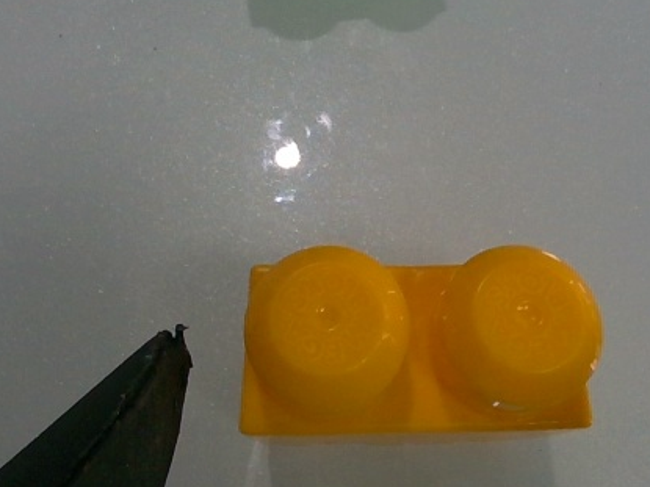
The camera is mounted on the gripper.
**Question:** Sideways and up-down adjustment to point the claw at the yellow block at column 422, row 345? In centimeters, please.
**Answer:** right: 0.0 cm; down: 0.7 cm

